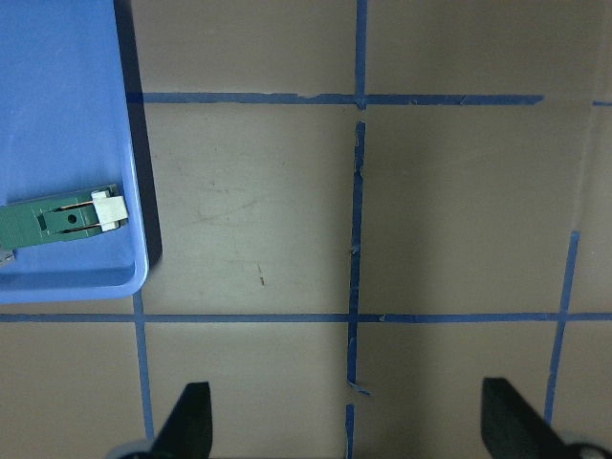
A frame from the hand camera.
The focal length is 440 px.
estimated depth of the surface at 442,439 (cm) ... 54.4
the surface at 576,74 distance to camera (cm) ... 43.8
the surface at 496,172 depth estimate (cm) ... 46.1
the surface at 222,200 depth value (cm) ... 46.2
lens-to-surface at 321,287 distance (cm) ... 48.9
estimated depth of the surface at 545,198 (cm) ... 47.0
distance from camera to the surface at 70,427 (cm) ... 52.7
